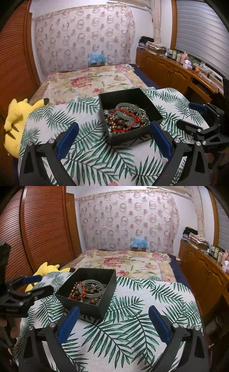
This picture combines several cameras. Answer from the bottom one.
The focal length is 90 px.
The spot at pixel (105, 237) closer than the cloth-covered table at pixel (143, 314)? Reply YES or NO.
NO
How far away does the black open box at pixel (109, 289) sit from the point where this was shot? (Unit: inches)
8.0
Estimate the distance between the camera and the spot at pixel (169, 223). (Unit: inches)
49.4
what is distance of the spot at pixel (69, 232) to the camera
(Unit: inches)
42.3
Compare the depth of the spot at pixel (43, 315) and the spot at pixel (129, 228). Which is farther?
spot at pixel (129, 228)
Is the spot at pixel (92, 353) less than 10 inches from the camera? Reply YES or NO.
YES
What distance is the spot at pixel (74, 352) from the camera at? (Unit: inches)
4.9
